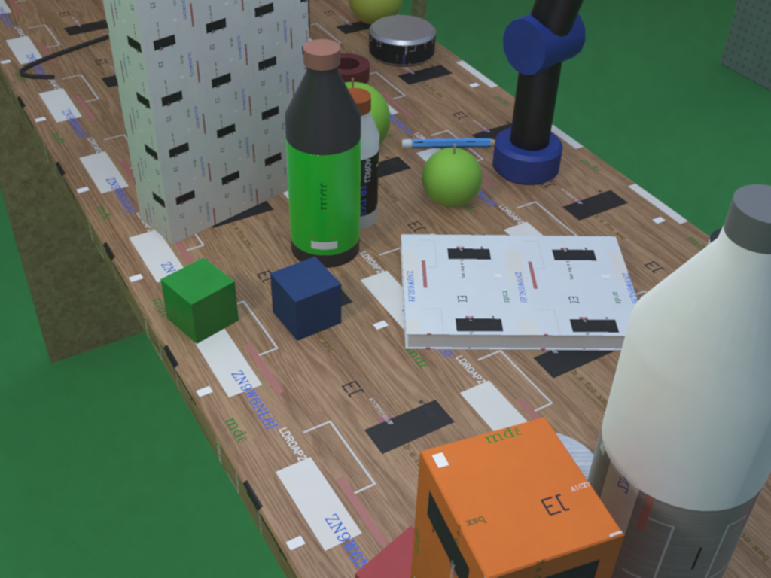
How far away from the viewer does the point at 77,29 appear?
1.226m

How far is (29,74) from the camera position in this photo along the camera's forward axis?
1.114 m

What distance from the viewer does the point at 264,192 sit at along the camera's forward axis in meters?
0.925

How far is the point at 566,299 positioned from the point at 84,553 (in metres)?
1.021

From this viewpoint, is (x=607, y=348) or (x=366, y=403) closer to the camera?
(x=366, y=403)

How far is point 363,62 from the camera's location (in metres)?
1.132

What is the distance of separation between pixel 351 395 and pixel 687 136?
206.6 cm

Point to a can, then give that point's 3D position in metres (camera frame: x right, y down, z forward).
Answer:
[402, 41], at (0.021, -0.306, 1.145)

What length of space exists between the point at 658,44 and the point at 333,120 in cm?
249.3

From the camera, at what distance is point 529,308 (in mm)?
791

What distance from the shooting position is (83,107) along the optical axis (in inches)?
42.03

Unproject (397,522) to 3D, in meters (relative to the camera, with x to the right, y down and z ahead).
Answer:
(0.008, 0.161, 0.640)

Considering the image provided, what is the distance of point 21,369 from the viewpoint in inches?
70.59

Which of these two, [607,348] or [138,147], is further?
[138,147]

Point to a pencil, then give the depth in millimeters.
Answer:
(446,143), 1014 millimeters

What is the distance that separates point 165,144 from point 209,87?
2.48 inches

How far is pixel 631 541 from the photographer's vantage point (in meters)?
0.498

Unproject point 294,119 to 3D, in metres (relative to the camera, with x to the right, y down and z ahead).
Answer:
(-0.076, -0.141, 0.769)

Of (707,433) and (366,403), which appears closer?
(707,433)
